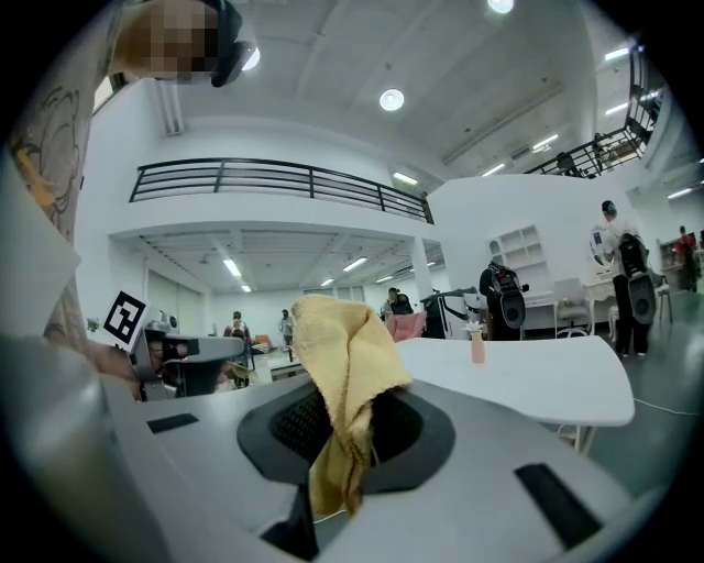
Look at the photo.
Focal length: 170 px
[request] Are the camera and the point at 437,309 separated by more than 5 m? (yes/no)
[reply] No.
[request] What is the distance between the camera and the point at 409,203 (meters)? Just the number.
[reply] 3.99
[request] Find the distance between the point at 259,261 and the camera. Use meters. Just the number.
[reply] 3.81
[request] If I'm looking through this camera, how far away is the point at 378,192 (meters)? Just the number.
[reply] 3.30
